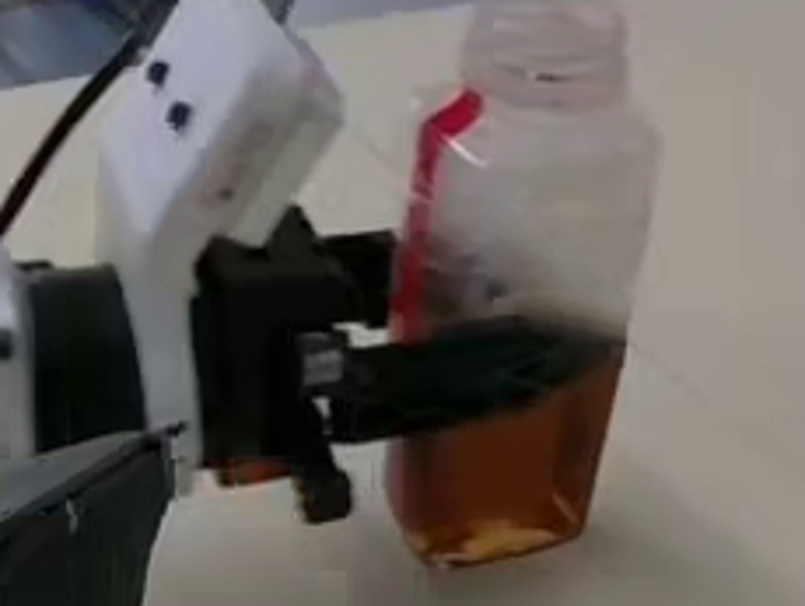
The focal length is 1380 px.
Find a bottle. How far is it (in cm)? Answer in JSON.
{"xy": [533, 162], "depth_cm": 31.1}
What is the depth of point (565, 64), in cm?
31.1
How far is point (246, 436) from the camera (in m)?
0.311
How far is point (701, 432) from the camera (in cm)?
43.9
